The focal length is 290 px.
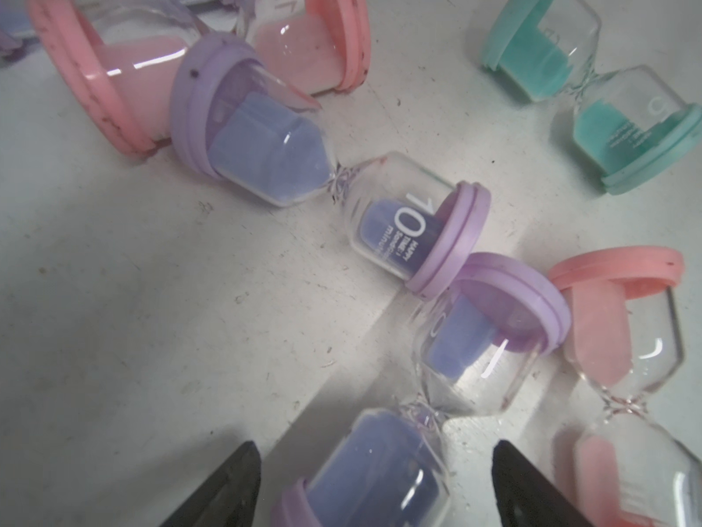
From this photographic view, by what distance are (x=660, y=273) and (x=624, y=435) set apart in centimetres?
5.7

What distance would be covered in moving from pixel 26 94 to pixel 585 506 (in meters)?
0.26

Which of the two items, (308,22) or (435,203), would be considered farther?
(308,22)

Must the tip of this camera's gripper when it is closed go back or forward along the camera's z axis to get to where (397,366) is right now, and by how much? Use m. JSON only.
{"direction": "forward", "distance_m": 0.027}

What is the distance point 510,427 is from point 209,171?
0.15 m

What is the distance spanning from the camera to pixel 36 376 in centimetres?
10.1

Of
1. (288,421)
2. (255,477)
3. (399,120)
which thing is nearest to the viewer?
(255,477)

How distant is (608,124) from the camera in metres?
0.14

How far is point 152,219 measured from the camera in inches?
4.64

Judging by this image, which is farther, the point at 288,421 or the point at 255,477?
the point at 288,421

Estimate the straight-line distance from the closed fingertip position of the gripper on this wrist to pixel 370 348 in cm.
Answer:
3.5

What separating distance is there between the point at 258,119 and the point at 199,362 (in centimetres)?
8.3

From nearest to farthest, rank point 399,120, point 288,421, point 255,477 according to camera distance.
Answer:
1. point 255,477
2. point 288,421
3. point 399,120

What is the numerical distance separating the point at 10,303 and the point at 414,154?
0.557 ft

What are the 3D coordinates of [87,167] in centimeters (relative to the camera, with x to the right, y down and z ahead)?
(-10.4, -3.5, 11.9)

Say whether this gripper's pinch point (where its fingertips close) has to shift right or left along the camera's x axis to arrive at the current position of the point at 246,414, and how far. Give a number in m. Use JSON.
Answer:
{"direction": "left", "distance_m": 0.040}

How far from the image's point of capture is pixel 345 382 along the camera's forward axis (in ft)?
0.38

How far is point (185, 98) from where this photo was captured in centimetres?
9.3

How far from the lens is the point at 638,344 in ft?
0.36

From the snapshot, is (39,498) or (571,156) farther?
(571,156)

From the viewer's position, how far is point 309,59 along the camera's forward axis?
129 millimetres

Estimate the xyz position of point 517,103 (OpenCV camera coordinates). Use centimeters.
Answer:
(9.4, -8.4, 16.8)

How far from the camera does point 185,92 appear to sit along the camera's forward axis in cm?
9.3

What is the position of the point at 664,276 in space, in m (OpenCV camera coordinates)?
(0.112, 0.004, 0.103)

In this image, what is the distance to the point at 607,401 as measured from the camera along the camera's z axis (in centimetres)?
11.3

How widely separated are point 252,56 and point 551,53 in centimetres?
14.3

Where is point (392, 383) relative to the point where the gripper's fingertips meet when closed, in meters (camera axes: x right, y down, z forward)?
(0.016, -0.008, 0.025)
